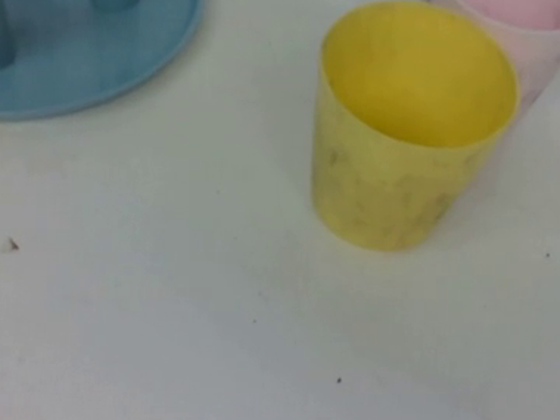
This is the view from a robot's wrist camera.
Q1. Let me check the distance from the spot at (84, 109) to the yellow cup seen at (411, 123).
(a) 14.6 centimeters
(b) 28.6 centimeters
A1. a

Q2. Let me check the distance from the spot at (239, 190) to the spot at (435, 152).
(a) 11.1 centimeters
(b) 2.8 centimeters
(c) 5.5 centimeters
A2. a

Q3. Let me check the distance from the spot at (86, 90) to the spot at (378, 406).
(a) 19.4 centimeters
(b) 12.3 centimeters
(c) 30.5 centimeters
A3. a

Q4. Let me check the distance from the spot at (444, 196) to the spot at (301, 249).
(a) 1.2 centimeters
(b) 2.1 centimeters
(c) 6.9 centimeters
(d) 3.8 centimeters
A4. c

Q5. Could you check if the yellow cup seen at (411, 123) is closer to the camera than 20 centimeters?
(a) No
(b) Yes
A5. a

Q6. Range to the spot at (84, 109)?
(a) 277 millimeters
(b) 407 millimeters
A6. b

